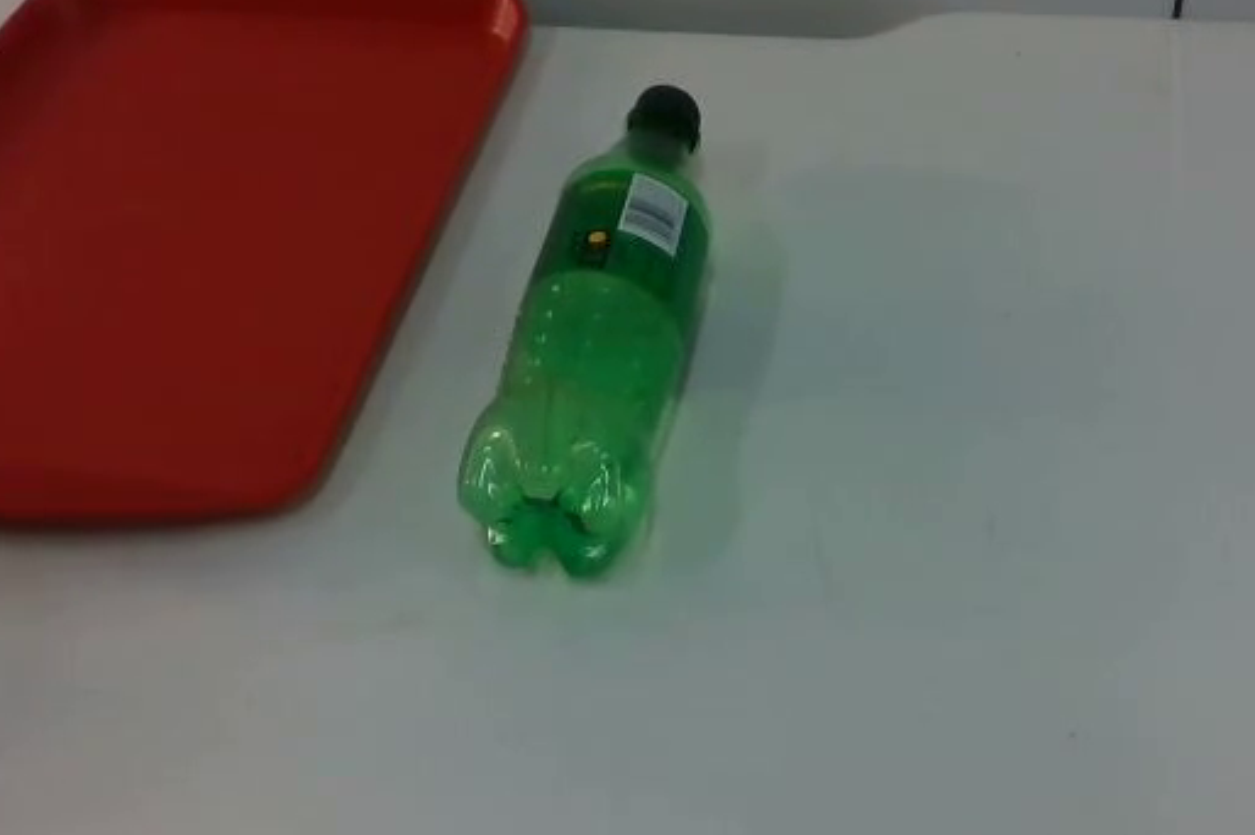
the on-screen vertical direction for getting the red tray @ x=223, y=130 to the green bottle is down
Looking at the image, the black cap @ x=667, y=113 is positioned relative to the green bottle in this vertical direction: up.
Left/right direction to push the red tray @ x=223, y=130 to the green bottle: right.
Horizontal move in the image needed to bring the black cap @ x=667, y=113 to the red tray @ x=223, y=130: left.
